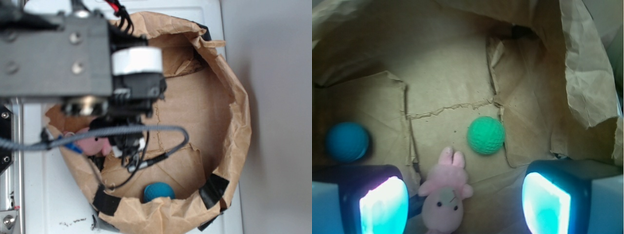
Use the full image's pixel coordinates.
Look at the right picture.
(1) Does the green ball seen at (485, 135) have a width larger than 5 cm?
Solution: No.
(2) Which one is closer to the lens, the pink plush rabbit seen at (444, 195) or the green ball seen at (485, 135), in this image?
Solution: The pink plush rabbit.
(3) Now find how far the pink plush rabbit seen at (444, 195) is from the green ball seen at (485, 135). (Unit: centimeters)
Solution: ~6.5 cm.
